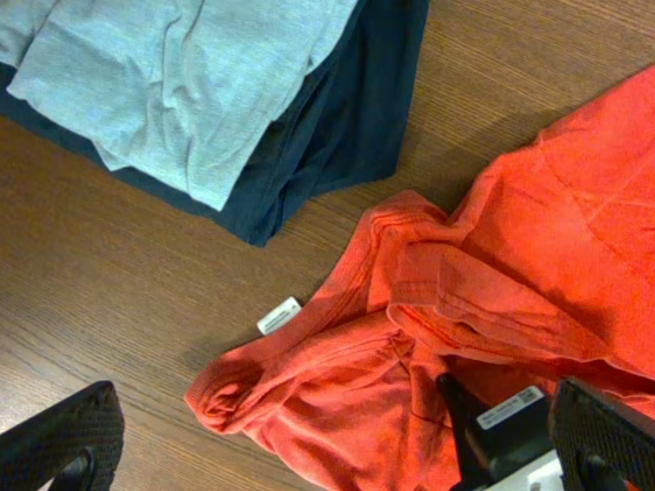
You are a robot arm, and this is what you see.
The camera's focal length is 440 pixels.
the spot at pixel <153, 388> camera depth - 326 millimeters
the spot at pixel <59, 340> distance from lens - 328 millimeters
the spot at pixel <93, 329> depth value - 326 millimeters
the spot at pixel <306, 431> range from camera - 302 millimeters
